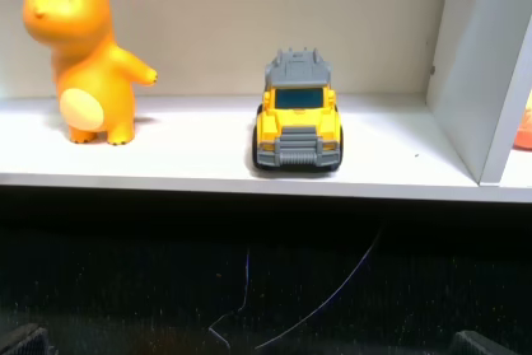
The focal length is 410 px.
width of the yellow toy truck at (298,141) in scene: 5.3 cm
